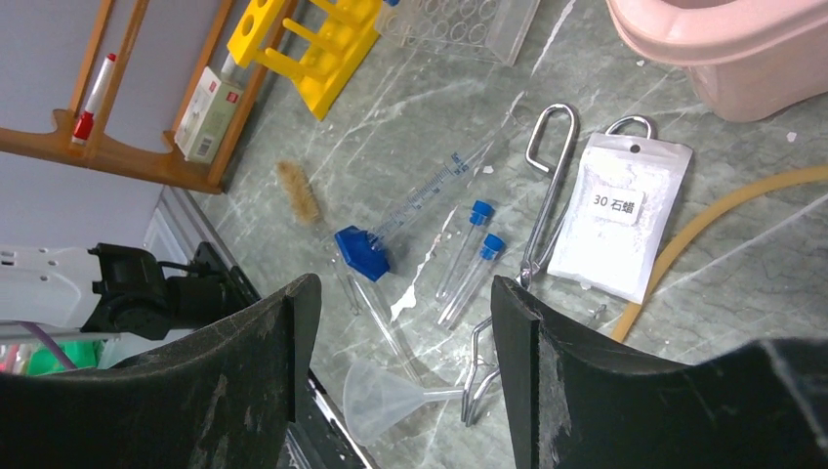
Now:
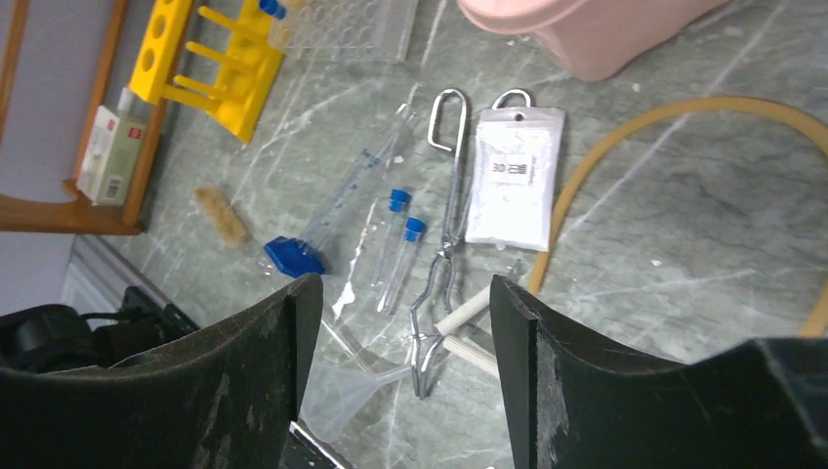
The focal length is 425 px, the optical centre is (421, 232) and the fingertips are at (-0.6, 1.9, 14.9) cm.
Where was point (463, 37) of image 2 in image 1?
[584, 49]
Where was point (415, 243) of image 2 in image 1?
[490, 261]
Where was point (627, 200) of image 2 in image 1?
[752, 267]
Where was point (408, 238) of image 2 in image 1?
[484, 256]
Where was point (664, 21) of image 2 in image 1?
out of view
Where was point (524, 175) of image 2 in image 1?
[630, 214]
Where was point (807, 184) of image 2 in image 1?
out of view
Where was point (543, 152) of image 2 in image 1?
[657, 193]
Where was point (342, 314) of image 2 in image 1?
[399, 316]
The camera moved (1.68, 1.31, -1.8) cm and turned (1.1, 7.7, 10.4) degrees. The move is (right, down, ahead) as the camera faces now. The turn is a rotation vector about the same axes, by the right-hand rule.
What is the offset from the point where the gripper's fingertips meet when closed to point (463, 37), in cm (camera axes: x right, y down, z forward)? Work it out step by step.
Match in image 1: (584, 49)
Lens distortion: small
Corrected for the turn = (584, 49) rotated by (-1.1, -7.7, -10.4) degrees = (488, 45)
Parallax in x = 488 - 463 = 25 px
Pixels from centre = 488 - 421 = 67 px
Depth = (focal length * move right - pixels from centre * move ahead) / parallax = (425 * 1.68 - 67 * (-1.8)) / 25 = (714 - (-120.6)) / 25 = 834.6 / 25 = 33.4 cm
Right of the camera = (x - centre x) * depth / focal length = (463 - 421) * 33.4 / 425 = 3.3 cm
Down from the camera = (y - centre y) * depth / focal length = (37 - 232) * 33.4 / 425 = -15.3 cm
From the fingertips = (right, down, depth) - fingertips = (3.3, -15.3, 33.4) - (-0.6, 1.9, 14.9) = (3.9, -17.2, 18.5) cm
Between the fingers? no
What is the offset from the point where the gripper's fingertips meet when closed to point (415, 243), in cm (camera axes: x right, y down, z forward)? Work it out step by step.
Match in image 1: (490, 261)
Lens distortion: small
Corrected for the turn = (490, 261) rotated by (-1.1, -7.7, -10.4) degrees = (437, 261)
Parallax in x = 437 - 415 = 22 px
Pixels from centre = 437 - 421 = 16 px
Depth = (focal length * move right - pixels from centre * move ahead) / parallax = (425 * 1.68 - 16 * (-1.8)) / 22 = (714 - (-28.8)) / 22 = 742.8 / 22 = 33.8 cm
Right of the camera = (x - centre x) * depth / focal length = (415 - 421) * 33.8 / 425 = -0.5 cm
Down from the camera = (y - centre y) * depth / focal length = (243 - 232) * 33.8 / 425 = 0.9 cm
From the fingertips = (right, down, depth) - fingertips = (-0.5, 0.9, 33.8) - (-0.6, 1.9, 14.9) = (0.1, -1.0, 18.9) cm
Between the fingers? no
